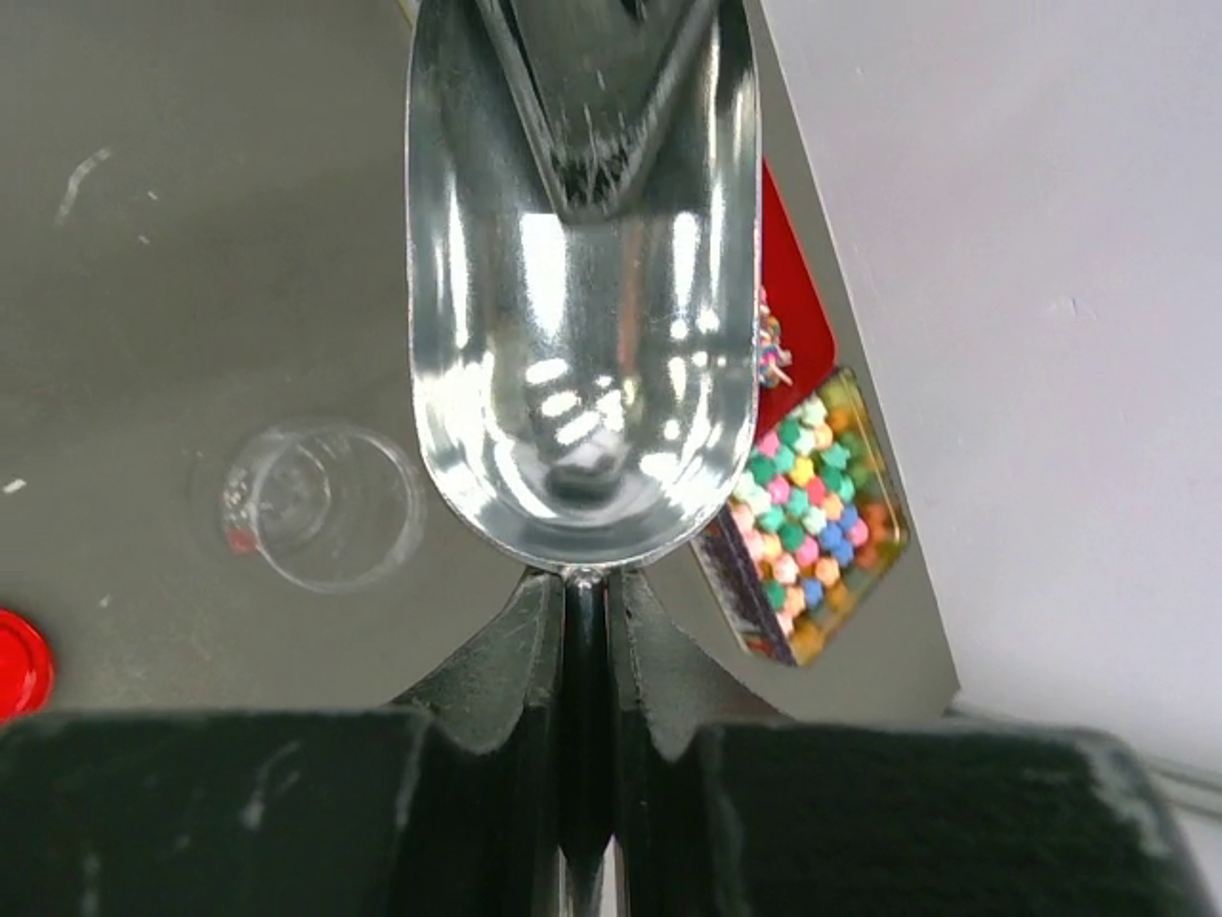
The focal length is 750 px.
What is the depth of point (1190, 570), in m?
0.556
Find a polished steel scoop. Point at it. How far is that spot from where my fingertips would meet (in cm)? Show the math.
Where the fingertips would meet: pixel (592, 566), depth ≈ 14.9 cm
Polished steel scoop: pixel (583, 352), depth ≈ 12.2 cm
Forward = object depth - fingertip depth = 12.2 - 14.9 = -2.7 cm
Right of the fingertips ≈ -0.1 cm
Down from the fingertips ≈ -3.8 cm
Total distance = sqrt(forward^2 + right^2 + down^2) = sqrt((-2.7)^2 + (-0.1)^2 + (-3.8)^2) = 4.7 cm
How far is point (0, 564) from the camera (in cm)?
31.5
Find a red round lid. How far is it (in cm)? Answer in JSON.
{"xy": [27, 667], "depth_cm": 31.3}
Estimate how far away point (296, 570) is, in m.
0.387
